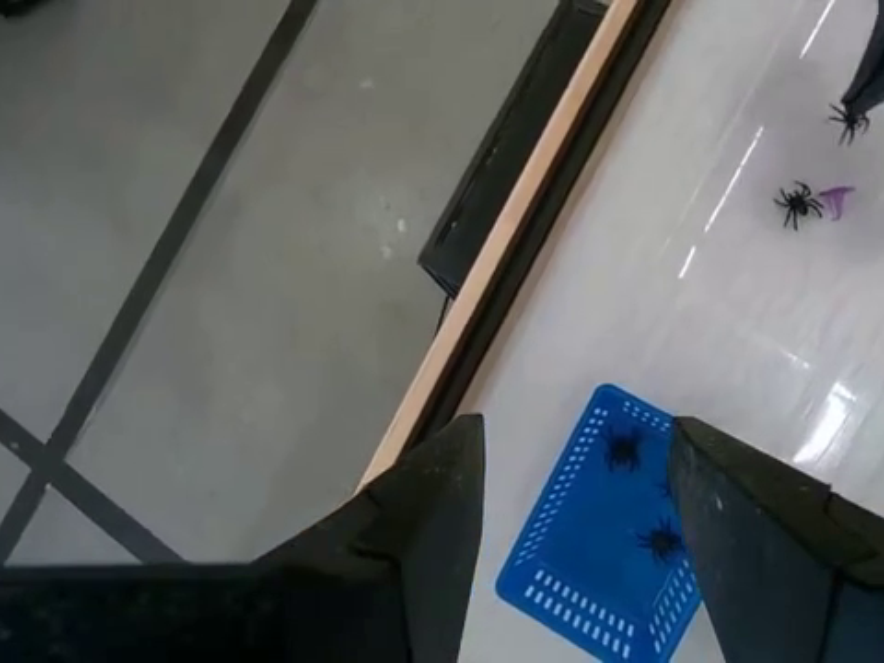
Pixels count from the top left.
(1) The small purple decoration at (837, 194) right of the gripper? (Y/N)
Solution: Y
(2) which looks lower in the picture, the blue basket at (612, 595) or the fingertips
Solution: The blue basket at (612, 595)
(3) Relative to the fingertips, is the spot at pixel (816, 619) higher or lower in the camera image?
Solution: Lower
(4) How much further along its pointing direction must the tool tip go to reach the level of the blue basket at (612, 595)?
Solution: 23.1 cm
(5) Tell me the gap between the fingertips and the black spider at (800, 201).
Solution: 37.8 cm
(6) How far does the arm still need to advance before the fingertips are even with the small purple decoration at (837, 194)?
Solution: 32.8 cm
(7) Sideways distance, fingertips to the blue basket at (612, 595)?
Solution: Right by 5.0 cm
